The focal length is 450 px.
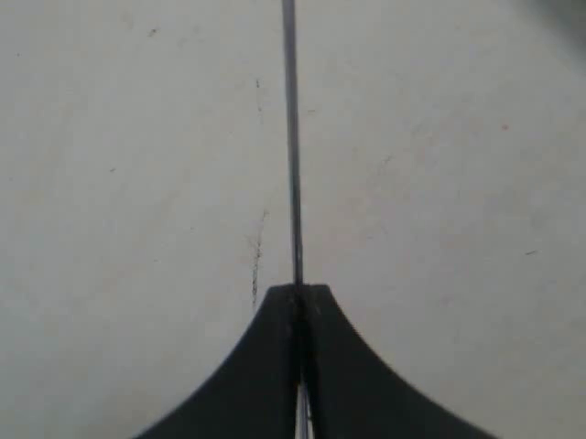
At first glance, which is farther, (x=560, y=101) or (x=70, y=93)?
(x=70, y=93)

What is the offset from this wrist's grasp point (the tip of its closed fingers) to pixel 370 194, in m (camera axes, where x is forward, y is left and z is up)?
(0.114, -0.039, 0.034)

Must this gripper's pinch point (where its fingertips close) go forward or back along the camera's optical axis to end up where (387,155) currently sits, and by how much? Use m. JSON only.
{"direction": "forward", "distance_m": 0.106}

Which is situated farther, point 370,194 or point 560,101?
point 370,194

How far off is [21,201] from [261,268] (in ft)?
0.53

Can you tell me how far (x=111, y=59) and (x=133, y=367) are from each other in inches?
8.05

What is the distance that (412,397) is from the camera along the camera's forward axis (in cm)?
6.8

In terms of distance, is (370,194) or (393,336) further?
(393,336)

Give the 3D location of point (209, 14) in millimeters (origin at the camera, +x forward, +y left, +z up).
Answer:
(223, 40, 91)

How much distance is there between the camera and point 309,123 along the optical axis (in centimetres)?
22.9

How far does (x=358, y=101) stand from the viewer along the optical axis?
0.22 m

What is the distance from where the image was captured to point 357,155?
229 mm

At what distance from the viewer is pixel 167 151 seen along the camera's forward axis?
0.25 meters

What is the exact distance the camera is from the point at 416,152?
221 mm

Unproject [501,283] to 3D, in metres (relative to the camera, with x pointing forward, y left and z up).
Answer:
(0.233, -0.108, -0.043)

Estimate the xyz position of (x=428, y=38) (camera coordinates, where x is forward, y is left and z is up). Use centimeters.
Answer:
(20.4, -6.1, 7.2)

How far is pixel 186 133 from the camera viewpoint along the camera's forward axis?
0.25m

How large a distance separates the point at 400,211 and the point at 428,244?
0.076 ft

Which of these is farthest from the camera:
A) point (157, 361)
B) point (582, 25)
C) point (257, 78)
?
point (157, 361)

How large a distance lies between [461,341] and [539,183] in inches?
3.77

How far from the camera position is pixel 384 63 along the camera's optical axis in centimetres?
21.1

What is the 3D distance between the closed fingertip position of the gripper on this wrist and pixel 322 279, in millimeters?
139

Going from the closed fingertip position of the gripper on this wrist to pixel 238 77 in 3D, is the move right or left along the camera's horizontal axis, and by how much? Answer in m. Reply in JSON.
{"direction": "left", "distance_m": 0.029}

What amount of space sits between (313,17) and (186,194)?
11.9cm

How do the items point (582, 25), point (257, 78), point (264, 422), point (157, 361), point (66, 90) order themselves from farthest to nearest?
point (157, 361)
point (66, 90)
point (257, 78)
point (582, 25)
point (264, 422)

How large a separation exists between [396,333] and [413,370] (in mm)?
26

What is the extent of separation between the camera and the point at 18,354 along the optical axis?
338 mm
